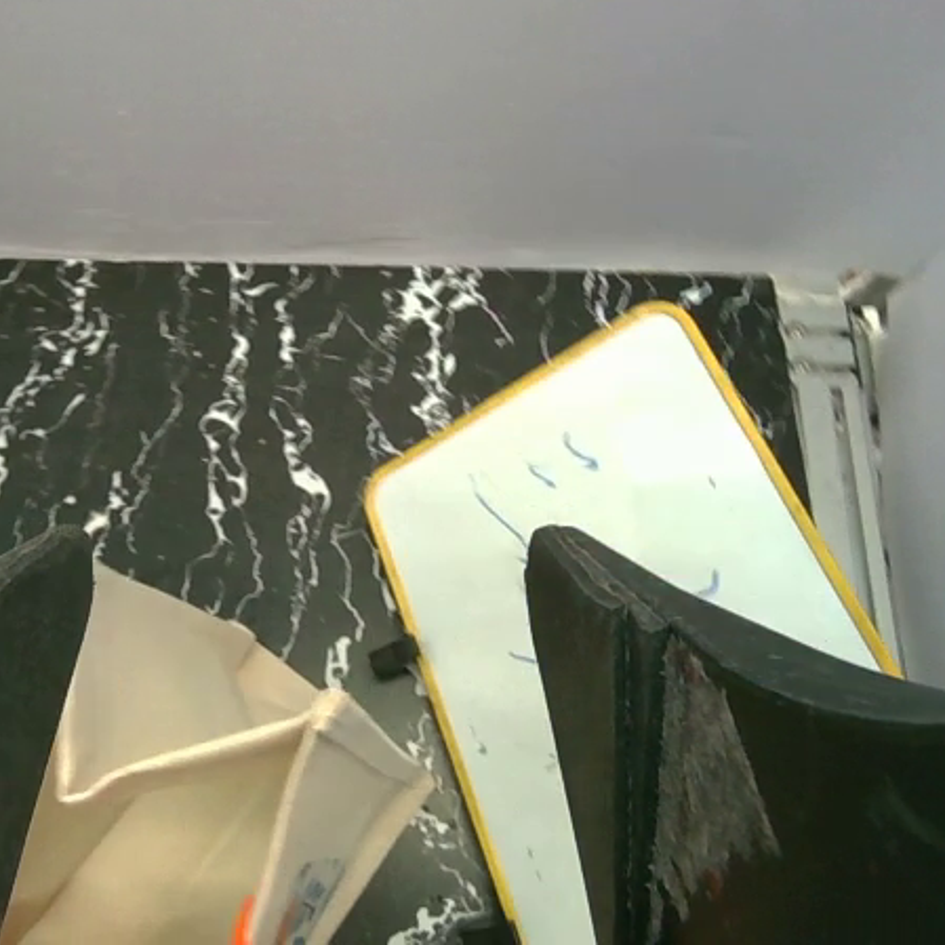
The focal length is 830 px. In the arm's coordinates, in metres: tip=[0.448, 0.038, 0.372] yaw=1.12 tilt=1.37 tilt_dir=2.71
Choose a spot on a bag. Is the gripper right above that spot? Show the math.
Bag: pixel (146, 855)
Spot straight below the gripper: (381, 772)
Gap right in the image ~ -0.127 m
Gap up in the image ~ -0.040 m
Image right, in the arm's axes = (cos(yaw), sin(yaw)) = (cos(1.12), sin(1.12)) = (0.436, 0.900)
Image up, in the arm's axes = (-sin(yaw), cos(yaw)) = (-0.900, 0.436)
Move = gap right * image right + gap up * image up = -0.127 * (0.436, 0.900) + (-0.040) * (-0.900, 0.436) = (-0.019, -0.132) m
Target = tip + move = (0.448, 0.038) + (-0.019, -0.132) = (0.429, -0.094) m
Length of the move = sqrt((-0.019)**2 + (-0.132)**2) = 0.133 m
Lined up (within 0.02 m)? 0.133 >= 0.02, so no
